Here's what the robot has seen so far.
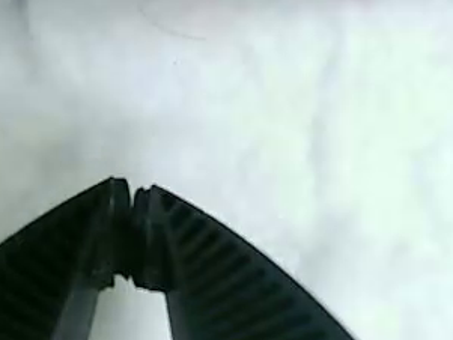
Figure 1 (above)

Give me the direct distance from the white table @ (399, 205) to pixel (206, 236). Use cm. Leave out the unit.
5.0
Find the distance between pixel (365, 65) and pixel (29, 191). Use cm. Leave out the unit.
7.6
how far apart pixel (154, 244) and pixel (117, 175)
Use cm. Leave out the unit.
2.7
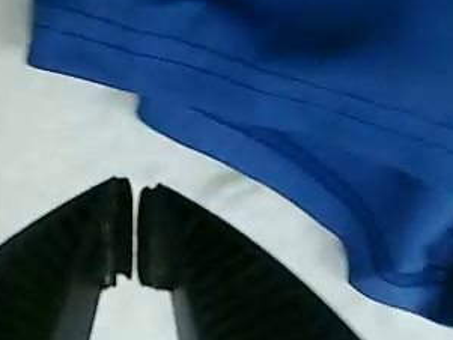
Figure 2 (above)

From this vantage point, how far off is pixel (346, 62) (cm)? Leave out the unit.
18.7
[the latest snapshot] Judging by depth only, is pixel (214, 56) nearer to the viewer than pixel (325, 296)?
yes
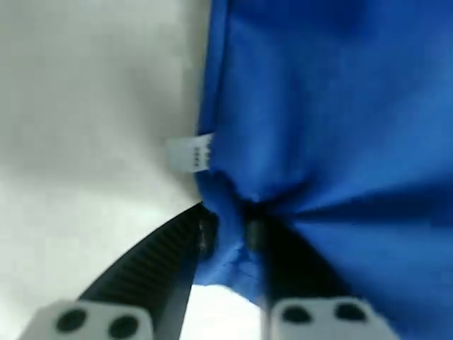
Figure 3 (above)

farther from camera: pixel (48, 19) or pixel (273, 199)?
pixel (273, 199)
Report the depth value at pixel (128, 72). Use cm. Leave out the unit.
8.4
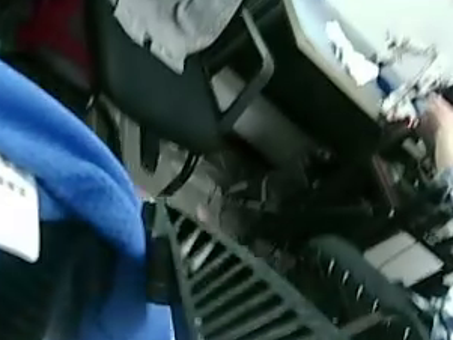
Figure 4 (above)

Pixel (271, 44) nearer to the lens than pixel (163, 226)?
no
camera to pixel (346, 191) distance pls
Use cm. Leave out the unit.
217.7
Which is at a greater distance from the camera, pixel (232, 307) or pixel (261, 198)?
pixel (261, 198)
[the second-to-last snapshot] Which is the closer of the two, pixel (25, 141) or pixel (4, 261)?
pixel (25, 141)
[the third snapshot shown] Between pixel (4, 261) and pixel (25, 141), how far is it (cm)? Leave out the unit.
7.0
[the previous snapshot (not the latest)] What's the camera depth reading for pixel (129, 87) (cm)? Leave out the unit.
8.7
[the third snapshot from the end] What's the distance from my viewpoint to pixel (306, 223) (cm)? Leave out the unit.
22.6
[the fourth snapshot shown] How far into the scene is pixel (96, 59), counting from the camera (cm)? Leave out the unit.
159.5
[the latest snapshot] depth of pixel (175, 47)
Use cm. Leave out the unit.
188.2
